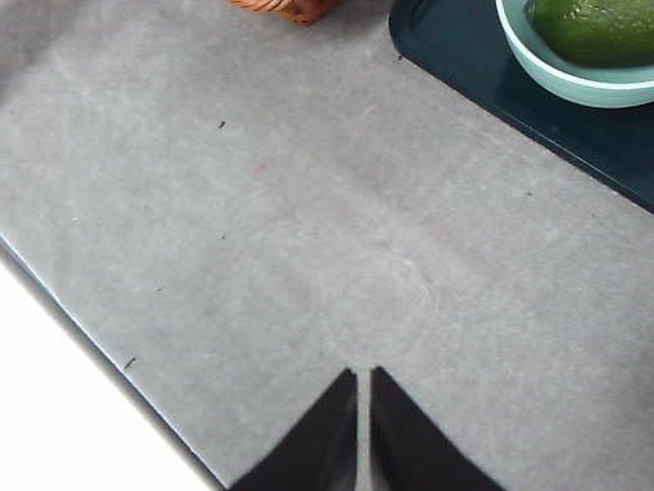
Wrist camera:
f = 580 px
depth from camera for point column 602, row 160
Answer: 30.2cm.
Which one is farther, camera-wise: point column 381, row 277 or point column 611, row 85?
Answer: Point column 381, row 277.
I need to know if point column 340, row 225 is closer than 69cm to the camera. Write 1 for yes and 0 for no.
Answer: 1
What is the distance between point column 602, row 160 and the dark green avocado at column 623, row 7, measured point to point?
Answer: 7.5cm.
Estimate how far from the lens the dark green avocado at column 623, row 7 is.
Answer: 27.1cm.
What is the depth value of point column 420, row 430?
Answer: 9.2cm.
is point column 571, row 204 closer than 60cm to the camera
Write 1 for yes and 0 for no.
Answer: 1
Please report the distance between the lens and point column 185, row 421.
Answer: 33.5cm.
